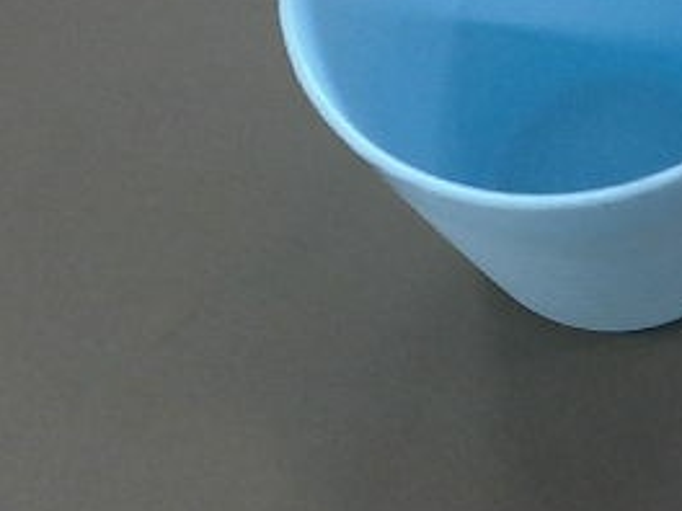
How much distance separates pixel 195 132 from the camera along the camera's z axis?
26.5 centimetres

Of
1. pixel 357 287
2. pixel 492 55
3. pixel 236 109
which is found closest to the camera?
pixel 492 55

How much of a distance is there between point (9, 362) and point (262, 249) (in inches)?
2.31

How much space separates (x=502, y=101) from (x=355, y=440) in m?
0.07

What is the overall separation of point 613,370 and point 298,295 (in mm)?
65

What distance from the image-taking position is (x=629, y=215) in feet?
0.48

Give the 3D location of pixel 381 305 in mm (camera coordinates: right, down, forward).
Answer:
(8, 10, 237)

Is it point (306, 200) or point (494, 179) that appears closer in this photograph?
point (494, 179)

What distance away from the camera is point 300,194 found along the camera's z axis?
0.25 metres

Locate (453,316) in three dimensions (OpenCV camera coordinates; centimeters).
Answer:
(2.2, 1.2, 23.1)

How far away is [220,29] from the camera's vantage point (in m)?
0.27

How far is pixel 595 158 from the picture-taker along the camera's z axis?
8.95 inches

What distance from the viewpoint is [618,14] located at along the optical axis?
0.695ft

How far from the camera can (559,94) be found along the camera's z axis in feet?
0.75

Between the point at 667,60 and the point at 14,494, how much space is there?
0.15 metres

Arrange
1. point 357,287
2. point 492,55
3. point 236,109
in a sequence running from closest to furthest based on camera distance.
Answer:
point 492,55
point 357,287
point 236,109

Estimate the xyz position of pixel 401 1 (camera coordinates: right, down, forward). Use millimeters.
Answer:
(10, -40, 188)

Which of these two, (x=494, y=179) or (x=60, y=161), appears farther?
(x=60, y=161)

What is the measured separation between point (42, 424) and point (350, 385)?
0.07m

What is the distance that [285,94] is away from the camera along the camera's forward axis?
262 mm

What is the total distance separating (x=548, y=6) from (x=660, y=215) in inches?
2.81

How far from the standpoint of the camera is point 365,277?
240 millimetres
